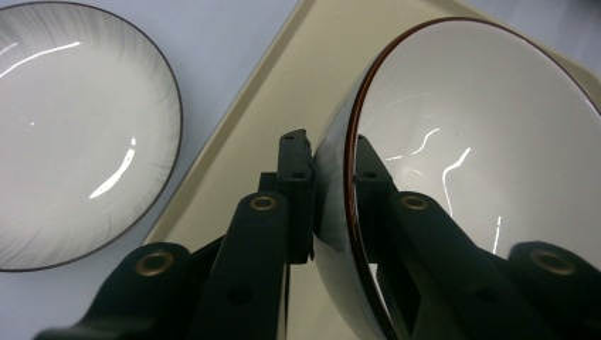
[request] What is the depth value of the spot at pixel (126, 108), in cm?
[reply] Close to 22.8 cm.
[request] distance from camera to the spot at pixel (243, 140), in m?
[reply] Its depth is about 0.235 m.
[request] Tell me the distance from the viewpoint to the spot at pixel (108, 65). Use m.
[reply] Roughly 0.231 m from the viewpoint.
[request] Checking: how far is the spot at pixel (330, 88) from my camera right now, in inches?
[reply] It's roughly 9.8 in from the lens.
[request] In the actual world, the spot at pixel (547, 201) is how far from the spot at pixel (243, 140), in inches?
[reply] I'd say 7.4 in.
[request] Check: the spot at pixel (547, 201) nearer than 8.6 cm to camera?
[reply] No.
